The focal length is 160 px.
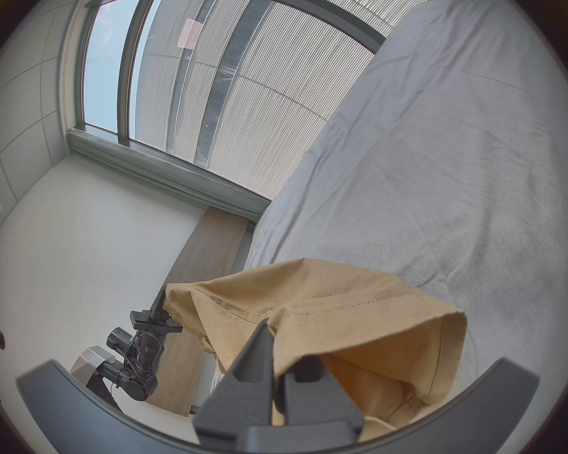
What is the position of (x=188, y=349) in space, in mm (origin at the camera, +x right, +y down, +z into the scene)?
(-537, 690, 688)

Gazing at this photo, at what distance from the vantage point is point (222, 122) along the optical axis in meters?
1.031

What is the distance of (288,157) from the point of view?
1.170m

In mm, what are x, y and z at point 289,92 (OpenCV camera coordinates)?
(46, -861, 868)

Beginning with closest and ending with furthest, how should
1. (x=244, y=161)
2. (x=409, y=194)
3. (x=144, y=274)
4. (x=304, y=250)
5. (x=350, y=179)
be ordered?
(x=409, y=194), (x=350, y=179), (x=304, y=250), (x=144, y=274), (x=244, y=161)

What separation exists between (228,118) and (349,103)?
2.764ft

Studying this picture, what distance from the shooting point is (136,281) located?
31.43 inches

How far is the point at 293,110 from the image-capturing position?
94.8 cm

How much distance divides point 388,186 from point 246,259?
1.200 m

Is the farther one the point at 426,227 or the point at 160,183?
the point at 160,183

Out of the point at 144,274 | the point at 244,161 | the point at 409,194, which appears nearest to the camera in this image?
the point at 409,194

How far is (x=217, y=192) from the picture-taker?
1.258 meters

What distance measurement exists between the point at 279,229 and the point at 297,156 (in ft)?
2.195

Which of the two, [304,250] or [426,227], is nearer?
[426,227]

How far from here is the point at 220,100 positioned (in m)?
0.927

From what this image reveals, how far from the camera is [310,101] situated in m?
0.893

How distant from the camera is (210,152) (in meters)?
1.207

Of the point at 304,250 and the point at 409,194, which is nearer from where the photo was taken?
the point at 409,194

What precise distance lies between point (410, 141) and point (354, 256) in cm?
23.2

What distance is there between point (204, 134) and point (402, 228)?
1.406 meters

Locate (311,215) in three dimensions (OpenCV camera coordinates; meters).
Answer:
(0.084, -0.035, 0.502)

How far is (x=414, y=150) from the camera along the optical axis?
21.7 centimetres

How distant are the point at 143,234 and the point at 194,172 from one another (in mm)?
670
